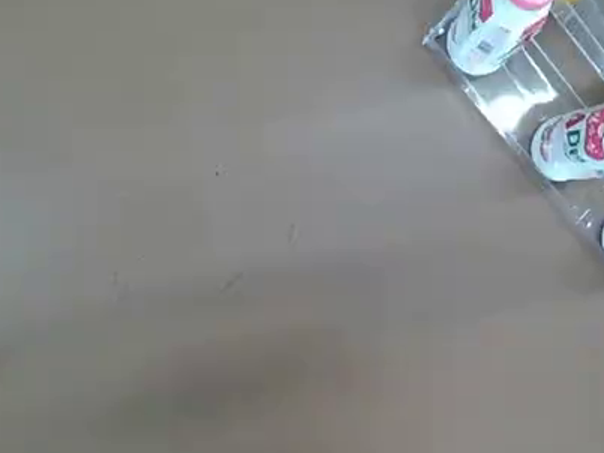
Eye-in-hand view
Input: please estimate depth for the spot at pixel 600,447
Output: 610 mm
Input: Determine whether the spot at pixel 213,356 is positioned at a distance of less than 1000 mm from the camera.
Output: Yes
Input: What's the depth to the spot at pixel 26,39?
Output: 633 mm
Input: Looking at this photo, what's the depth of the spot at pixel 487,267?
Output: 609 mm
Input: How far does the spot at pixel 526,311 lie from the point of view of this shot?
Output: 609 mm
